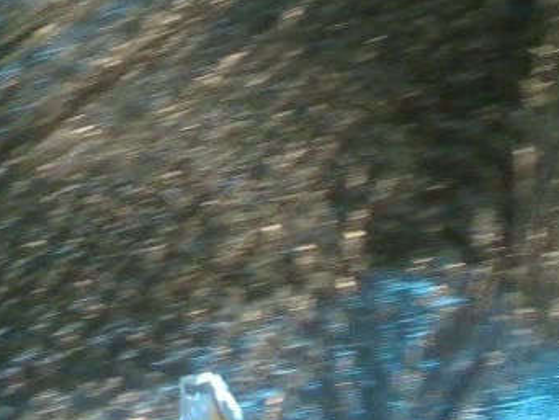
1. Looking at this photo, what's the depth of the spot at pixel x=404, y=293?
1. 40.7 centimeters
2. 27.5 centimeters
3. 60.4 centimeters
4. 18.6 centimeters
2
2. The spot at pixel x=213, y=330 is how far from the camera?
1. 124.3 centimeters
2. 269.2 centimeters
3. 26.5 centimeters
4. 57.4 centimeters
3
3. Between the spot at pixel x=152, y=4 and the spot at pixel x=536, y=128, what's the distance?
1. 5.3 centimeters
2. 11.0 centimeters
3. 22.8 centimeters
2
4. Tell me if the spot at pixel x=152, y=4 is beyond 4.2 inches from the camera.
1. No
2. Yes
2
